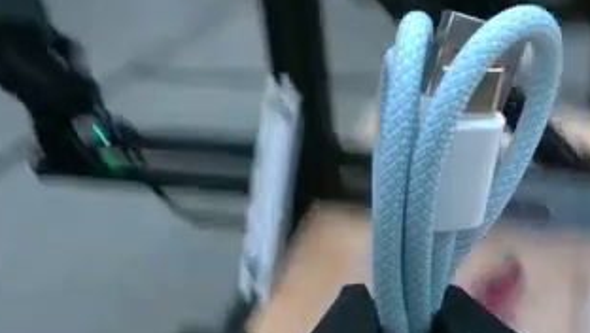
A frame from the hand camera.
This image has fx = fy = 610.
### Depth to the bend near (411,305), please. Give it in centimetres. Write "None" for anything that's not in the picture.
About 8.7 centimetres.

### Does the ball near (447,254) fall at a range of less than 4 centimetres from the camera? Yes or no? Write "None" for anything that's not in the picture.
None

